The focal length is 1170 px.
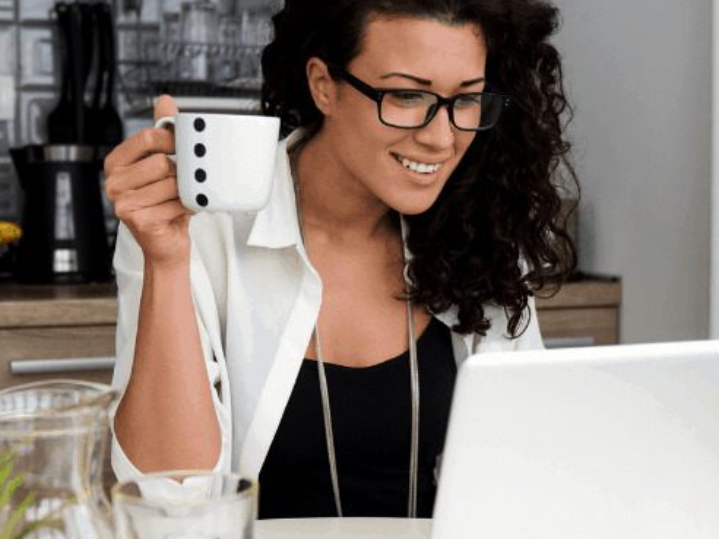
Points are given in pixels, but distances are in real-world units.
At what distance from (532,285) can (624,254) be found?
0.83 meters

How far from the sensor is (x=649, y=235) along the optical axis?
218cm

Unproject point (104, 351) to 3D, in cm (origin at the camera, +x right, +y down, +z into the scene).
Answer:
(-45, 14, 202)

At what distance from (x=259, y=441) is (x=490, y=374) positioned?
0.68 meters

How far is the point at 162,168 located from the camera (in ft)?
3.23

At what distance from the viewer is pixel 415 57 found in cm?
130

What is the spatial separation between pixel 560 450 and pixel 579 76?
1.85 metres

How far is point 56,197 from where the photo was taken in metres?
2.22

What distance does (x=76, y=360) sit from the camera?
1.98 metres

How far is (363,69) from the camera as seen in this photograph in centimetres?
133

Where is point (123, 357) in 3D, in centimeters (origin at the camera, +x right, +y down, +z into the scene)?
(-26, 10, 125)

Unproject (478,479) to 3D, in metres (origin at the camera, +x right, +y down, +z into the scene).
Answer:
(0.07, 0.12, 0.66)

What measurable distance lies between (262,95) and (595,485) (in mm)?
978

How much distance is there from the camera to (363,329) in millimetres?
1438

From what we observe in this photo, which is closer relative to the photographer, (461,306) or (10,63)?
(461,306)

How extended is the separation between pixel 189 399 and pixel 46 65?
1.59 metres

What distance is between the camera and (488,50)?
1.42m

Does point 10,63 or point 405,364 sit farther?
point 10,63

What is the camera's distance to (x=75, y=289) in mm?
2147

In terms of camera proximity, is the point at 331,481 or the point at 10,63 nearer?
the point at 331,481

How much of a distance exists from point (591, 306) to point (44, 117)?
48.1 inches
